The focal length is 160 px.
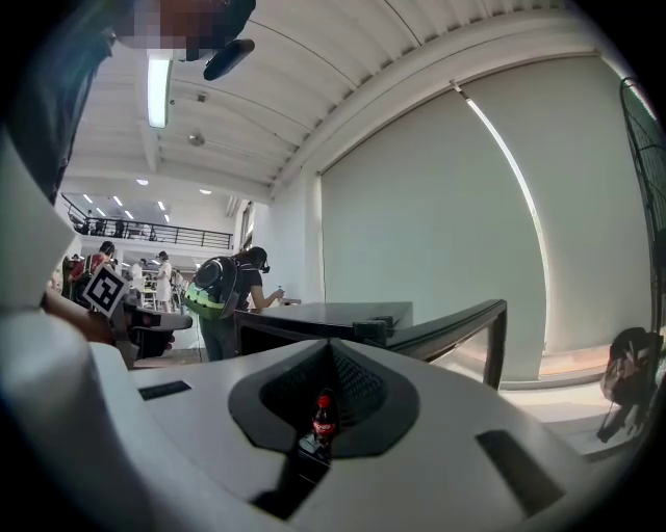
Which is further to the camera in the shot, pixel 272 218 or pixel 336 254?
pixel 272 218

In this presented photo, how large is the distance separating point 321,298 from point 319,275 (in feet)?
0.843

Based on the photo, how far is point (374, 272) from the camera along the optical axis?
4.190 feet

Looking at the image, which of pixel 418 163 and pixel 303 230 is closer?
pixel 418 163

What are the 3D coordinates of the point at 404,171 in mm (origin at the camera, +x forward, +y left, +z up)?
(1095, -572, 718)

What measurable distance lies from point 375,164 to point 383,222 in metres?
0.602

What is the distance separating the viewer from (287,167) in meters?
2.098

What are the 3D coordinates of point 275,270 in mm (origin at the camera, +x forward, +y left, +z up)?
(2266, 865, -141)

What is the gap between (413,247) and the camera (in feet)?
3.392

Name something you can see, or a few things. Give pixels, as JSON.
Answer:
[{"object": "bottle", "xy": [324, 421]}]

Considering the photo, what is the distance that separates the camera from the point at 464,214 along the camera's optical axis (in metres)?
0.780

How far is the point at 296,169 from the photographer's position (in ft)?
6.775

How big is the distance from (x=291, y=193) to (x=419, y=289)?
1.973 metres

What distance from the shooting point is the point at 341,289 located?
5.068 ft

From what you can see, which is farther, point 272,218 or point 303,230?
point 272,218

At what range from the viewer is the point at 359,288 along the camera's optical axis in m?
1.379

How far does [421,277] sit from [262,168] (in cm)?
265.8

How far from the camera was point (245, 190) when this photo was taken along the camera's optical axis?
7.836ft
